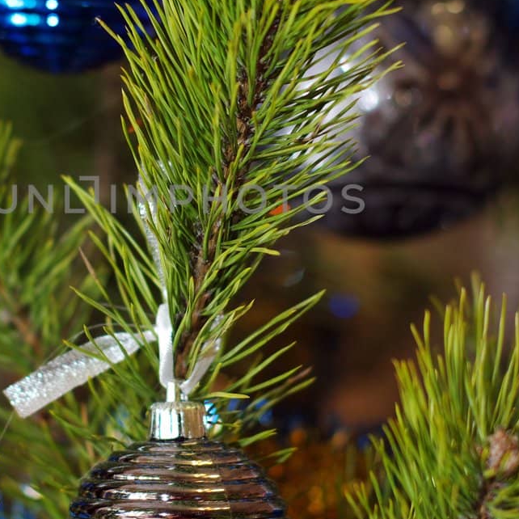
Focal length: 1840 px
- the white ribbon loop @ (115, 352) depth from viewpoint (centimetres): 52.2
- range to the green pine needle cluster @ (241, 85) (centimetres): 45.2
